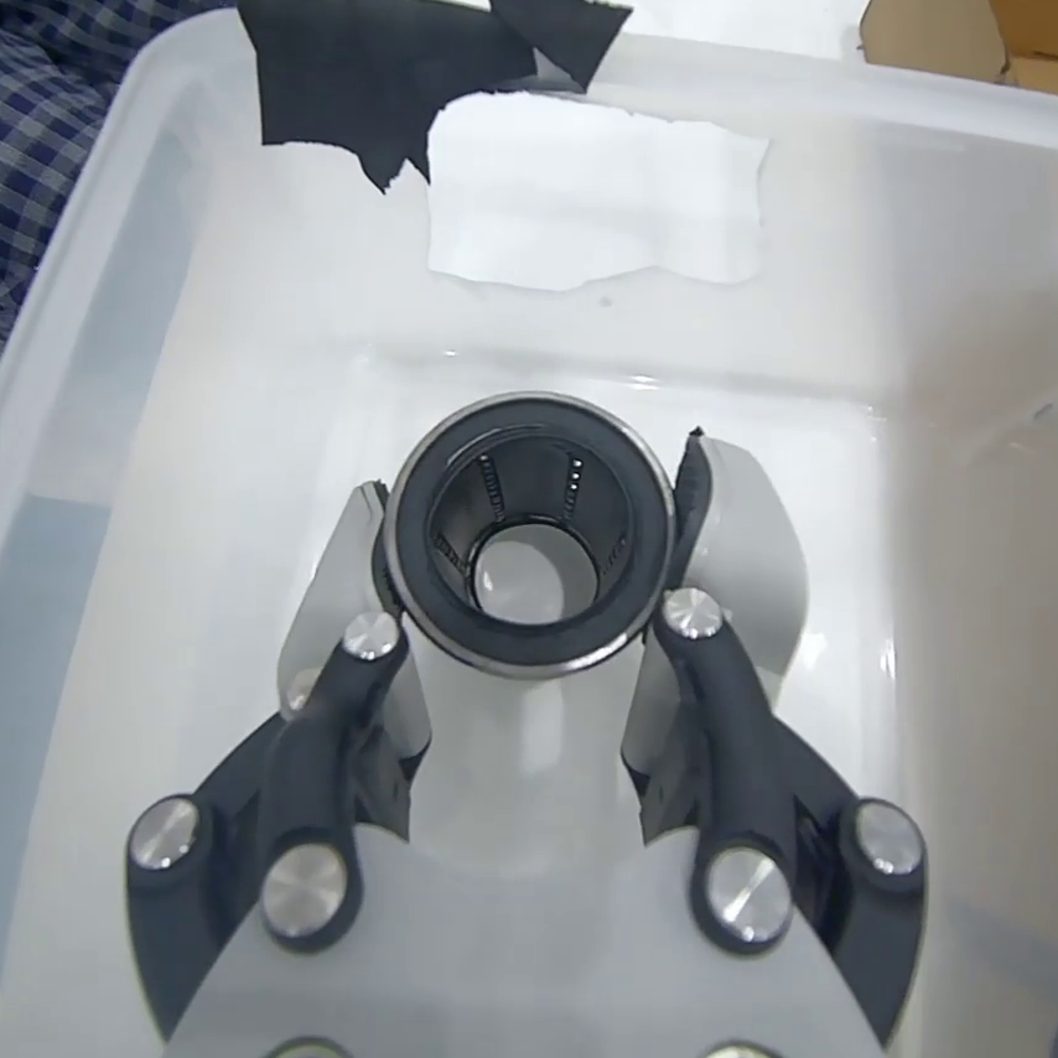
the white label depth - 5 in.
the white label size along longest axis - 3 in.
